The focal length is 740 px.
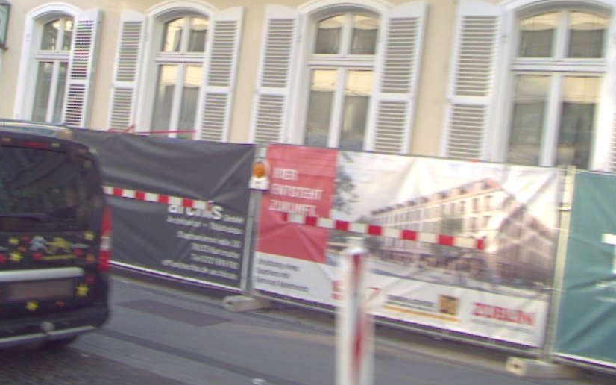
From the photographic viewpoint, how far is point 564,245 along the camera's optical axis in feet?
27.0

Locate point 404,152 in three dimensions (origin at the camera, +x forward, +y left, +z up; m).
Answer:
(9.02, -1.15, 0.46)

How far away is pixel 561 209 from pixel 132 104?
6.47 m

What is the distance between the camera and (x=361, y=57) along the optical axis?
31.6ft

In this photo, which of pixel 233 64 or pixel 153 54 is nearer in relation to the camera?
pixel 233 64

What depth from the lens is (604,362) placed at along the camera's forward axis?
7.32 meters

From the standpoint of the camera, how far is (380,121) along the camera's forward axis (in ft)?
30.2

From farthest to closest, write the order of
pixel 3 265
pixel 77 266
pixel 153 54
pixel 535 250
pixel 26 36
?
pixel 26 36 → pixel 153 54 → pixel 535 250 → pixel 77 266 → pixel 3 265

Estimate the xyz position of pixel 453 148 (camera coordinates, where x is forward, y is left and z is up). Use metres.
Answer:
(8.79, -1.69, 0.50)

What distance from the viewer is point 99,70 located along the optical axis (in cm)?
1149

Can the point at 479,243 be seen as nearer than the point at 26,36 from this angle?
Yes

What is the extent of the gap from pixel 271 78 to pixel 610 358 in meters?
5.22

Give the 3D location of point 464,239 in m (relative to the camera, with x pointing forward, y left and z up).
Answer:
(7.91, -1.64, -0.47)

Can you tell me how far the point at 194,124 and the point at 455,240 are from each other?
4.61m

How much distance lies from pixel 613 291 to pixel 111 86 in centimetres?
765

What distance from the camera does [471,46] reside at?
8.74 m

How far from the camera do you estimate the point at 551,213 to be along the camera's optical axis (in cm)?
760

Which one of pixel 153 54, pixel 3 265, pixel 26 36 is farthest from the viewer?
pixel 26 36

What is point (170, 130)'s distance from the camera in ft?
36.0

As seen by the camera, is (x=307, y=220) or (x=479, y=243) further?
(x=307, y=220)

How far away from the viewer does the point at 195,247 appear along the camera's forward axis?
9427 mm

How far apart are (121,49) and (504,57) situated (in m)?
5.80

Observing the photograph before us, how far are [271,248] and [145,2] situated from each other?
15.1ft
